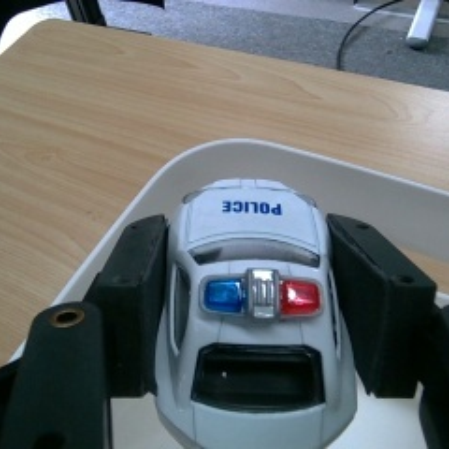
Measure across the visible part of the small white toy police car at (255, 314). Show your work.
True size ≈ 3.6 cm
Endpoints: (163, 314), (339, 314)
Apparent size = 339 - 163 = 176 px
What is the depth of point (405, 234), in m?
0.160
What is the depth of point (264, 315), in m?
0.074
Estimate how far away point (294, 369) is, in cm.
7.5
